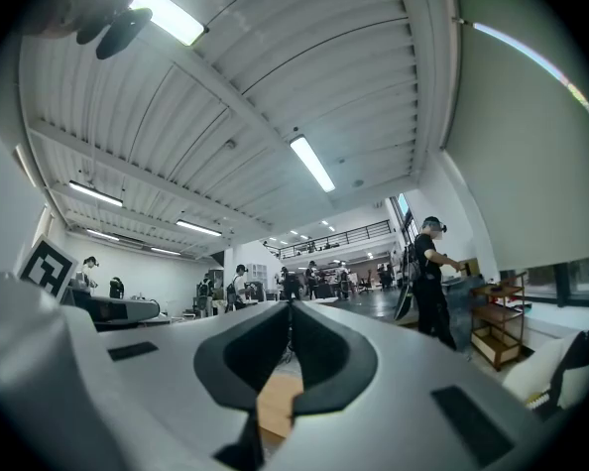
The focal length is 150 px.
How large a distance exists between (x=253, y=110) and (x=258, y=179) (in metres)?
1.24

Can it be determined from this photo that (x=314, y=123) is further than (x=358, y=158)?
No

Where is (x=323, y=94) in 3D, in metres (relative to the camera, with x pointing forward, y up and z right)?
(1.199, 1.473, 0.320)

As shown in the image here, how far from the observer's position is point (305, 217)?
368.3 centimetres

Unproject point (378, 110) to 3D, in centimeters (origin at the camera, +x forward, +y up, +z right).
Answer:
(135.6, 150.6, 103.5)

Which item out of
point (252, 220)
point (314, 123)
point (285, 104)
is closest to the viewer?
point (285, 104)

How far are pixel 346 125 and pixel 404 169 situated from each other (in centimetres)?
170.5

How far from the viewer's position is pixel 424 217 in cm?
268.8

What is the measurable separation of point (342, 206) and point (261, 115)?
8.199ft

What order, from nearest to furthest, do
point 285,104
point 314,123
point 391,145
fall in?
point 285,104 → point 314,123 → point 391,145

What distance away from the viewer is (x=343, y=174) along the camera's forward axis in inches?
98.42

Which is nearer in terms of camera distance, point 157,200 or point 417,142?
point 417,142

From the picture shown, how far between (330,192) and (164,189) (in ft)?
10.26

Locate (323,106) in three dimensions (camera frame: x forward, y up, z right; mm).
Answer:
(1333, 1429, 337)

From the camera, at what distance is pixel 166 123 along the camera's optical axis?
1.13 metres

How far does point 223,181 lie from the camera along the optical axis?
230.3 cm

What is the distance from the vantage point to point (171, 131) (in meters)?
1.25

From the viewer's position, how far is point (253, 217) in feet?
11.85

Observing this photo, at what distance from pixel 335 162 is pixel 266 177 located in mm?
1170

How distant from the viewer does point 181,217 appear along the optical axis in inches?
124.94

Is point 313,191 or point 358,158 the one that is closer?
point 358,158

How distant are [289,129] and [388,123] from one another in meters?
1.34

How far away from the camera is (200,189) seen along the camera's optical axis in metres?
2.37
